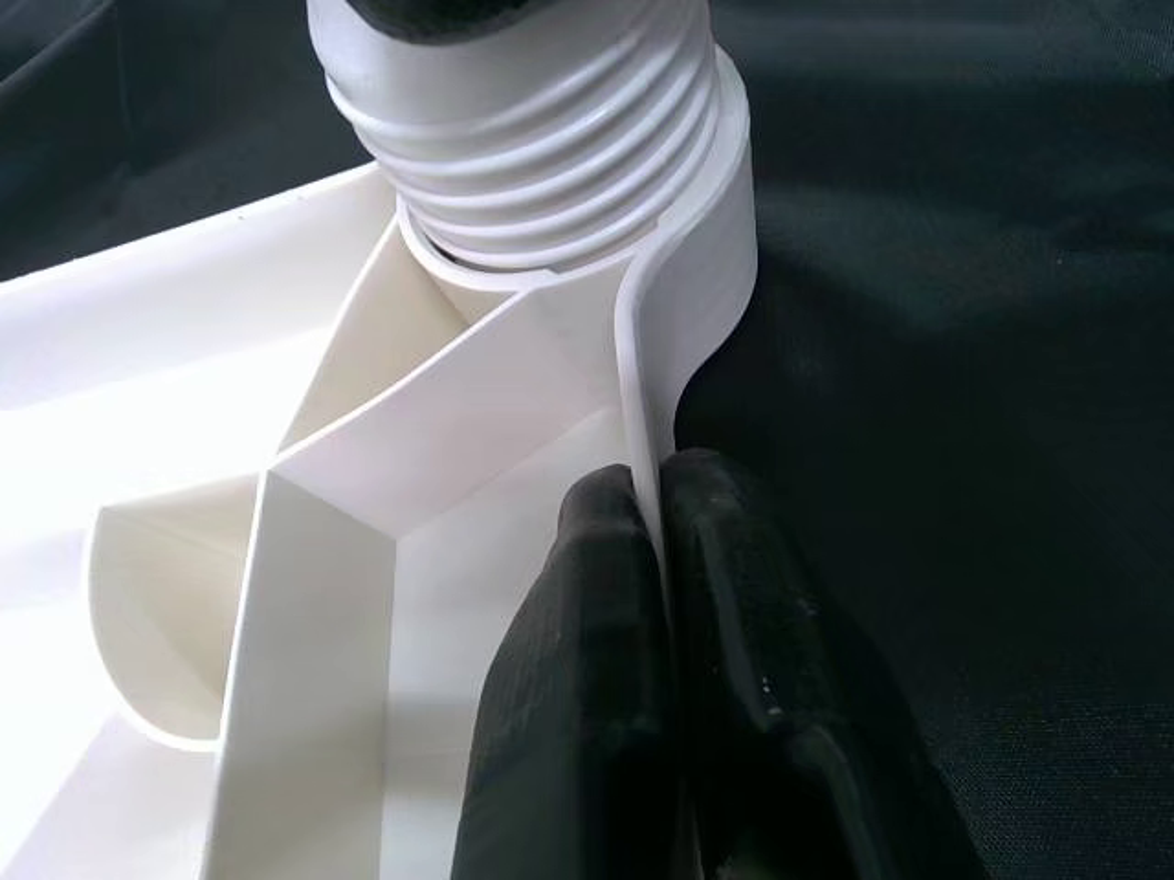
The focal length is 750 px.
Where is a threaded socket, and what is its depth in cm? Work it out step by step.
Pixel: (549, 165)
Endpoints: (358, 136), (712, 136)
Apparent span = 712 − 358 = 354 px
Real span ≈ 4.7 cm
Depth = focal length × real span / apparent span = 750 × 4.7 / 354 = 10.0 cm
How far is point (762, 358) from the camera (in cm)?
13.6
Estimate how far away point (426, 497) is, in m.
0.146
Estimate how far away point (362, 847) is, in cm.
11.6
